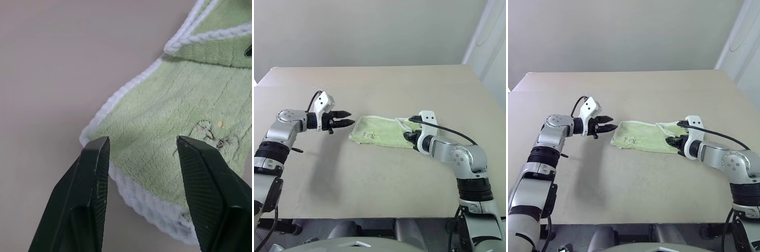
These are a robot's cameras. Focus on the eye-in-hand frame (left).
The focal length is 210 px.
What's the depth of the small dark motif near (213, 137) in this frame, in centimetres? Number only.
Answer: 15.1
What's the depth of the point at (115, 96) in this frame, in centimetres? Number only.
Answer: 18.3
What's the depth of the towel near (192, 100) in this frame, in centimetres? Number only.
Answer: 17.5
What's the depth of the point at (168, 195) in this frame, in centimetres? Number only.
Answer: 12.0
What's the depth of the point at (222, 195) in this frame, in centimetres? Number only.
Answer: 6.1
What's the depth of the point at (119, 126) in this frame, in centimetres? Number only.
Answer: 16.8
